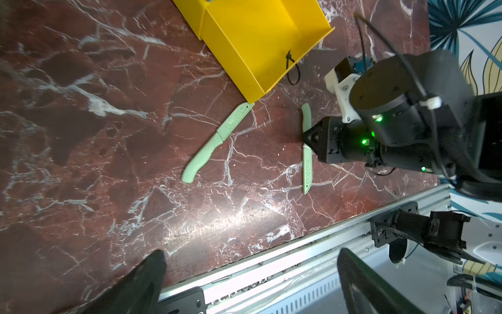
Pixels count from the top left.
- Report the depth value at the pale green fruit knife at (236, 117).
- roughly 30.1 centimeters
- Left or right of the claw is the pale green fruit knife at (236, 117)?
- left
